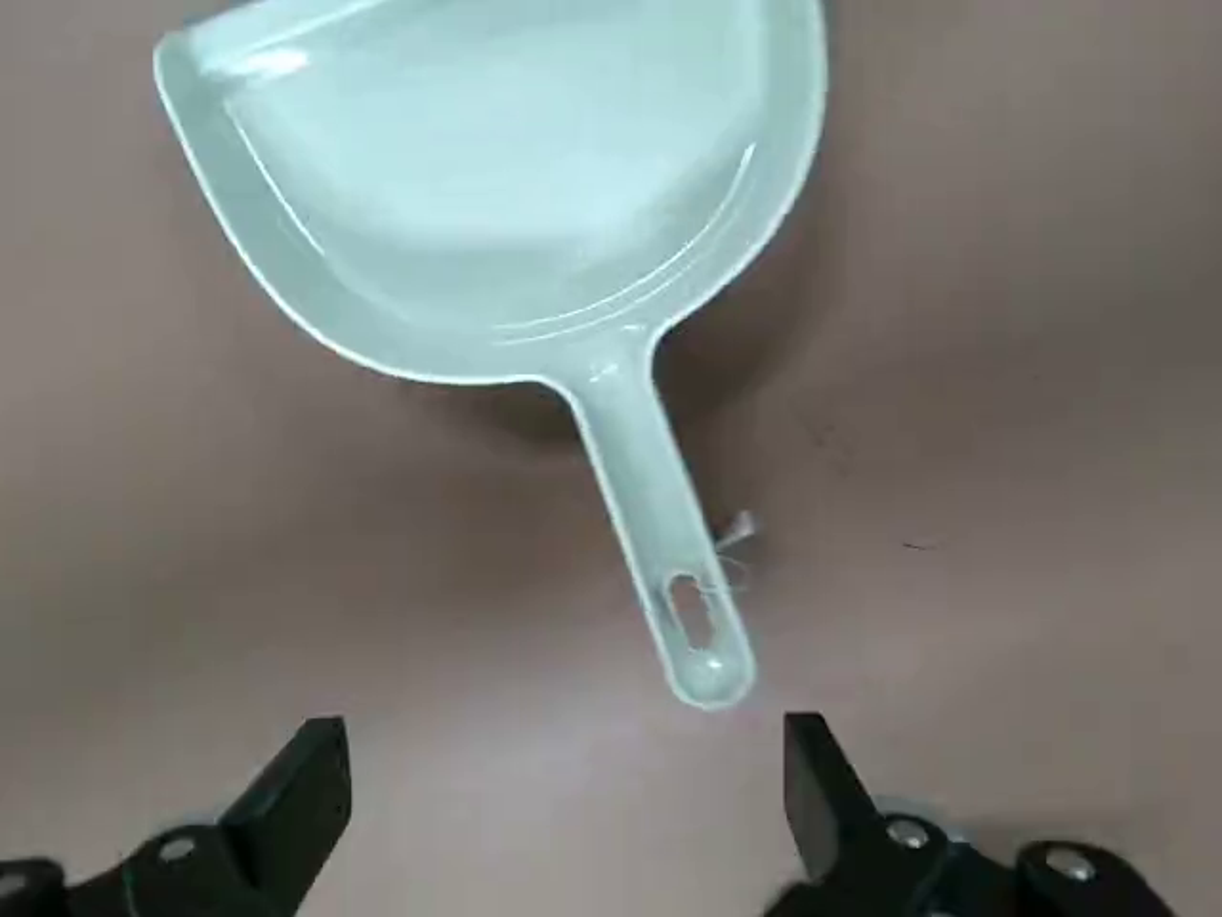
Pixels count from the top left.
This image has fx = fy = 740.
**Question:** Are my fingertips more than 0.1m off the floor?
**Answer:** Yes.

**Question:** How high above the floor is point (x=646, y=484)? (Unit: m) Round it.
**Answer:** It's 0.08m up.

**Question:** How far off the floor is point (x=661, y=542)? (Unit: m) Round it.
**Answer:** Its height is 0.08m.

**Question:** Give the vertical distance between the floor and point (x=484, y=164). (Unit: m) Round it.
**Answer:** It's 0.00m up.

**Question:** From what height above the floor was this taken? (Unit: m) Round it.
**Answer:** It's 0.32m up.

